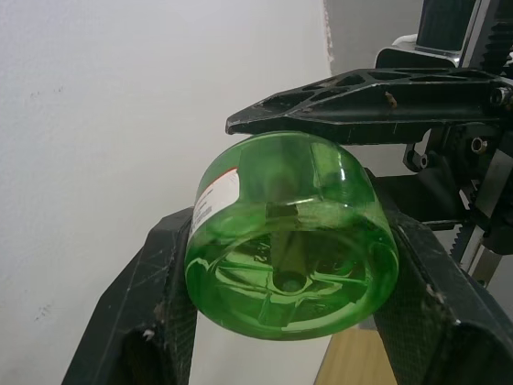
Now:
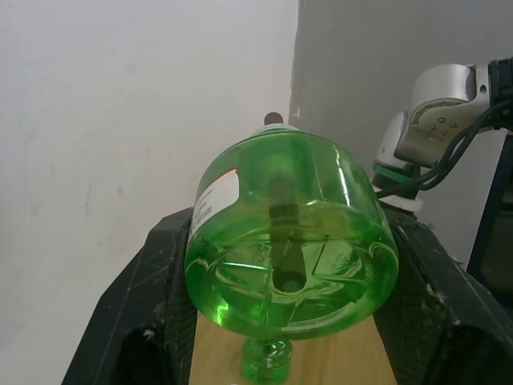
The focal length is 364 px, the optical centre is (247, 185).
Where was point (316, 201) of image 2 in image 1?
moved
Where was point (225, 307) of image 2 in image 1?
moved
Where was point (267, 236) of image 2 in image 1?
moved
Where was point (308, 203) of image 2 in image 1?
moved
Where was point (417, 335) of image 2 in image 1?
on the gripper
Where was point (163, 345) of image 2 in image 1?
on the gripper
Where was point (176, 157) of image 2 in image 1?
hidden
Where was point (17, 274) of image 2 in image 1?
out of view
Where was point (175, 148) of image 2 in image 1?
hidden
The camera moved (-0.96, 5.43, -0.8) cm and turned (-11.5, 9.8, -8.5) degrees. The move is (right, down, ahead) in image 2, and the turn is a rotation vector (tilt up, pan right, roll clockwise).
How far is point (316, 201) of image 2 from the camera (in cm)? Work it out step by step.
Same point in image 1: it moved, so can't triangulate
Depth ≈ 6.5 cm
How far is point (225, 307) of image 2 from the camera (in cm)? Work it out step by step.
Same point in image 1: it moved, so can't triangulate
Depth ≈ 7.4 cm
